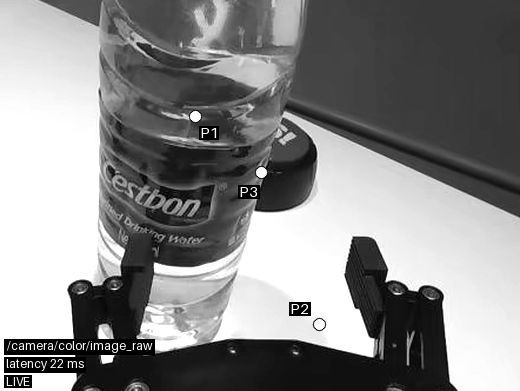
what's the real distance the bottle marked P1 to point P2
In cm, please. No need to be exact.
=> 15
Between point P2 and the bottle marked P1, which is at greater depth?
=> point P2
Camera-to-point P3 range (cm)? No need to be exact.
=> 16
